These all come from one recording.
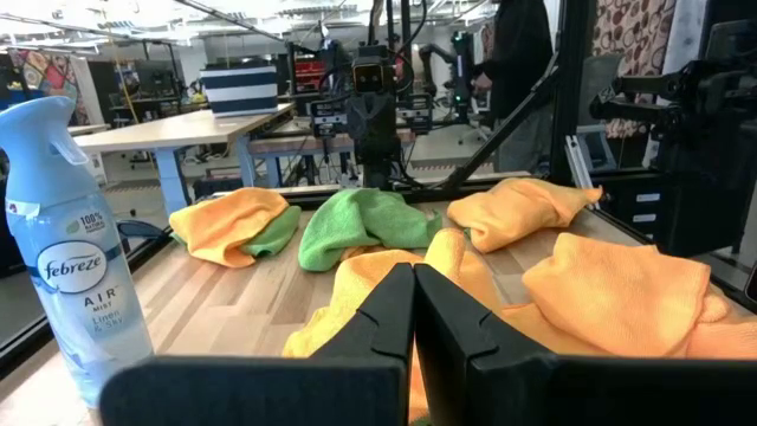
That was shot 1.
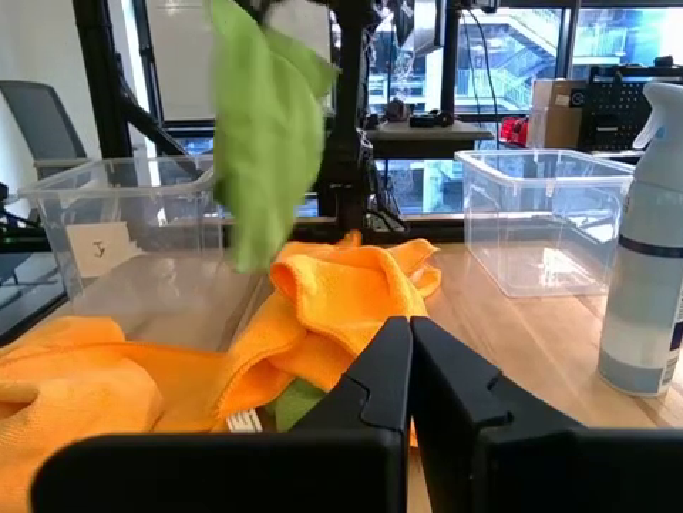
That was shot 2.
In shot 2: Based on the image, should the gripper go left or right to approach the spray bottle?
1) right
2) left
1) right
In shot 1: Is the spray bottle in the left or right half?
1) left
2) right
1) left
